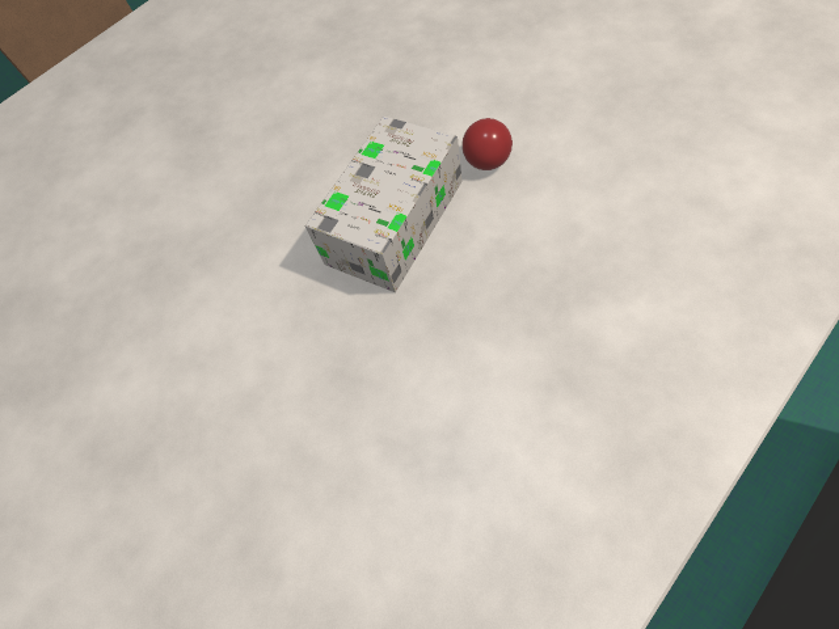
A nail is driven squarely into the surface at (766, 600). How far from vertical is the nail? 89 deg
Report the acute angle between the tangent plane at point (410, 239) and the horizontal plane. 90 deg
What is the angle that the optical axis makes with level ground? 61 deg
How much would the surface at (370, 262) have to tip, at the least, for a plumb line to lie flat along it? 0 deg
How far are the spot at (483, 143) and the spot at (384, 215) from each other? 0.10m
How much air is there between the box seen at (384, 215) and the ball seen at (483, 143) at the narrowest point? 0.01m
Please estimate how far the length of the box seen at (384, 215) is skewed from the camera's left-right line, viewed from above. 62 deg
